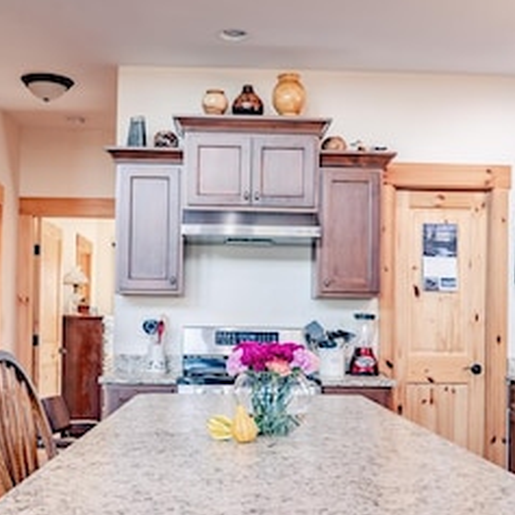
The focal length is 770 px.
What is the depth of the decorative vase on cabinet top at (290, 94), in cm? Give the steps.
Endpoints: (288, 71), (288, 116)
True size ≈ 26.1 cm
Size in pixels = 116 - 71 = 45 px
Depth = focal length * true size / size in pixels = 770 * 26.1 / 45 = 446.6 cm
